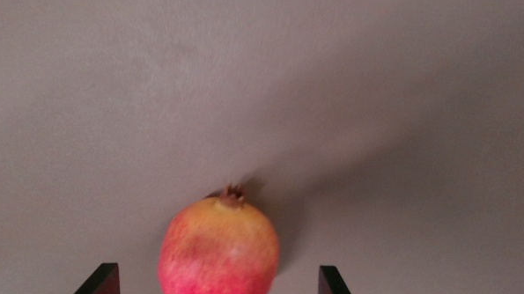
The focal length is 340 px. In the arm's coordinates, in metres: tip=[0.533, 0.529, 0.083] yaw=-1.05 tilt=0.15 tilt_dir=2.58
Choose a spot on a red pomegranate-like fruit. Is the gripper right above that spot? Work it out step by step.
Red pomegranate-like fruit: at (219, 254)
Where the gripper would land: (230, 246)
Error right in the image ~ -0.006 m
Error up in the image ~ -0.004 m
Image right, in the arm's axes = (cos(yaw), sin(yaw)) = (cos(-1.05), sin(-1.05)) = (0.498, -0.867)
Image up, in the arm's axes = (-sin(yaw), cos(yaw)) = (0.867, 0.498)
Move = error right * image right + error up * image up = -0.006 * (0.498, -0.867) + (-0.004) * (0.867, 0.498) = (-0.006, 0.003) m
Goal = tip + move = (0.533, 0.529) + (-0.006, 0.003) = (0.527, 0.532) m
Distance to move = sqrt((-0.006)**2 + 0.003**2) = 0.007 m
Lined up (within 0.02 m)? 0.007 < 0.02, so yes
